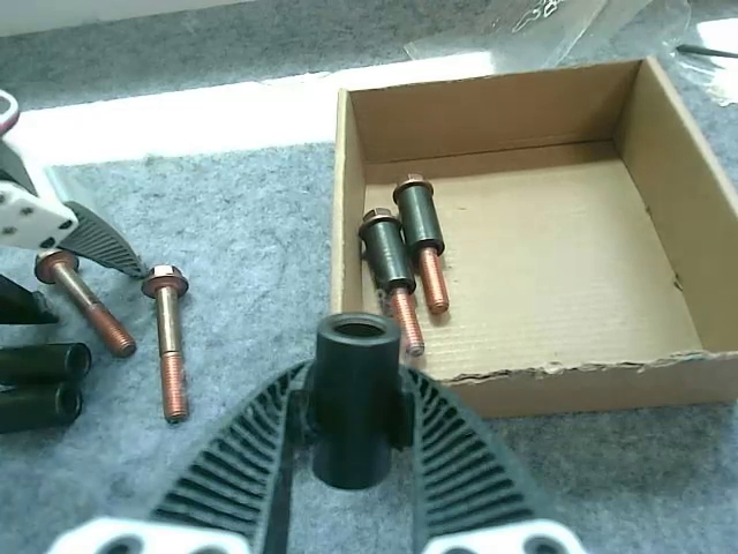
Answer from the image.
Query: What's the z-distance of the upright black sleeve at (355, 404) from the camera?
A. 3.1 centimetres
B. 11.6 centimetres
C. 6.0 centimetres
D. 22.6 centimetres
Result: B
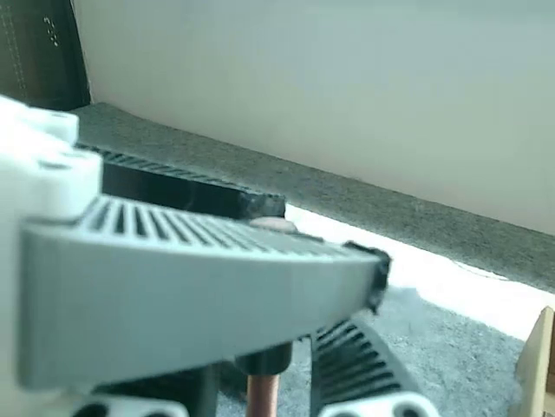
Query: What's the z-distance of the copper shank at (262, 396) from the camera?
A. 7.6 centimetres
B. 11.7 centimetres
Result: B
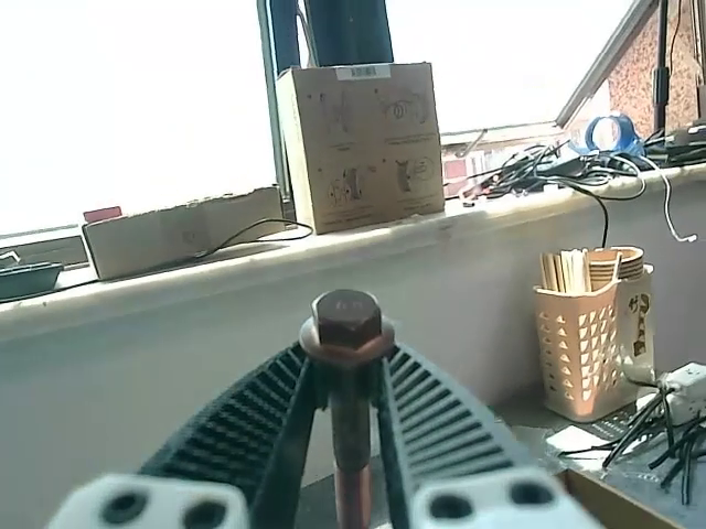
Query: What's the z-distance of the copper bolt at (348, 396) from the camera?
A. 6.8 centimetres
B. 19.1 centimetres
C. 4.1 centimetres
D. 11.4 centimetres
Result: D
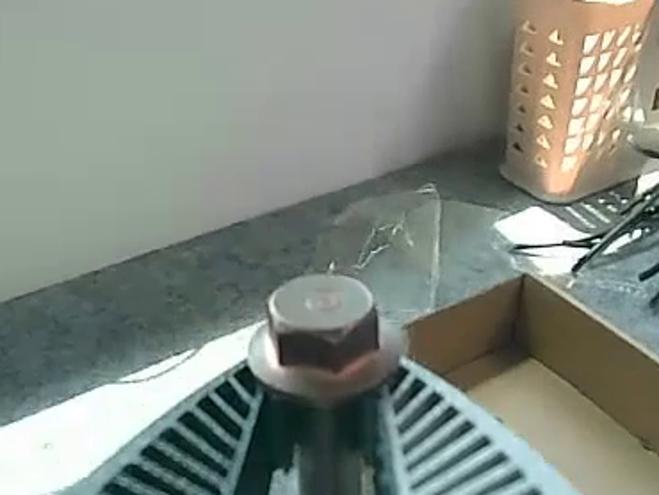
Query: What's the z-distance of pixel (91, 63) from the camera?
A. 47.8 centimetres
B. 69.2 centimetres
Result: A
